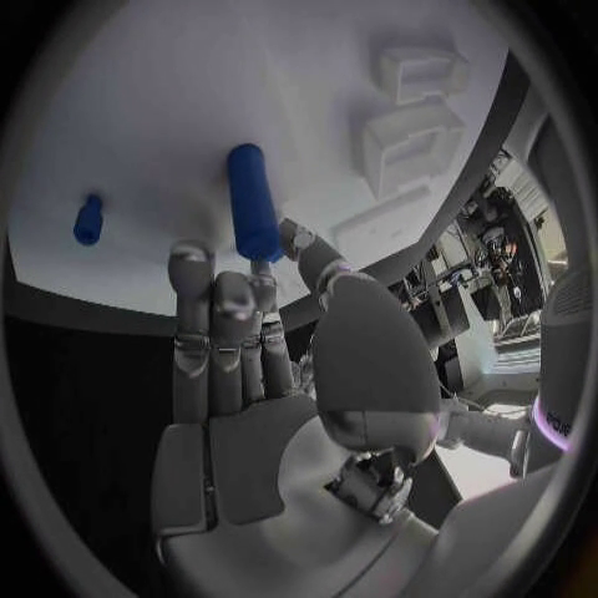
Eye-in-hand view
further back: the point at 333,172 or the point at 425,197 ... The point at 425,197
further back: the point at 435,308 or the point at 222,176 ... The point at 435,308
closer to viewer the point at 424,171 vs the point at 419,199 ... The point at 424,171
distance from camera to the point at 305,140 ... 0.074 m
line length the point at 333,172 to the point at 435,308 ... 1.434 m
